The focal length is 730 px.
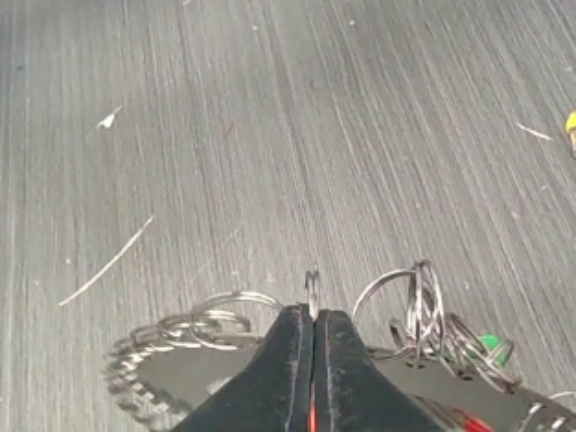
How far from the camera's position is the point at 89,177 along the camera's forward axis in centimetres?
50.5

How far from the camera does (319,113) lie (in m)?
0.489

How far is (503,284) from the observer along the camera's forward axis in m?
0.396

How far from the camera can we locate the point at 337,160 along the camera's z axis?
46.6 cm

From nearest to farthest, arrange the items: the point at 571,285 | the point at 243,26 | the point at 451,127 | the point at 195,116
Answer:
the point at 571,285
the point at 451,127
the point at 195,116
the point at 243,26

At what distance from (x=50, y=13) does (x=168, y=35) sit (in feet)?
0.384

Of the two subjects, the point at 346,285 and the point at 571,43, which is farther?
the point at 571,43

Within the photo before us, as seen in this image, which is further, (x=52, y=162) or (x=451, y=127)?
(x=52, y=162)

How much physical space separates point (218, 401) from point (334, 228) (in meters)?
0.347

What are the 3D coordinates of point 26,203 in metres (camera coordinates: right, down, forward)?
(-0.179, -0.009, 0.505)

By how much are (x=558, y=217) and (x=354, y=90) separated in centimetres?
16.3

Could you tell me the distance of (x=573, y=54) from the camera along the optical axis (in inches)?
18.46

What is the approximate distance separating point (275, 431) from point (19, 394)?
387mm

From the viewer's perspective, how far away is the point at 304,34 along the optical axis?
53.2 cm

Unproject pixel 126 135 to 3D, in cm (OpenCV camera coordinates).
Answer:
(-11.3, -5.7, 51.8)

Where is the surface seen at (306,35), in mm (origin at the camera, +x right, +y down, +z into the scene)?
(14, -131, 530)

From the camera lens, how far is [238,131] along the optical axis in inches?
19.57

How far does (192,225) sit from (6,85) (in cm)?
22.0

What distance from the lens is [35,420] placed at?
1.369 ft

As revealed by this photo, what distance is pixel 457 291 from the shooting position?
400 millimetres

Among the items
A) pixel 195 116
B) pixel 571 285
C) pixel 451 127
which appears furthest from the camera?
pixel 195 116

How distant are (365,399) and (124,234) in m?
0.396

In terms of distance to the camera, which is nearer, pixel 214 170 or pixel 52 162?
pixel 214 170
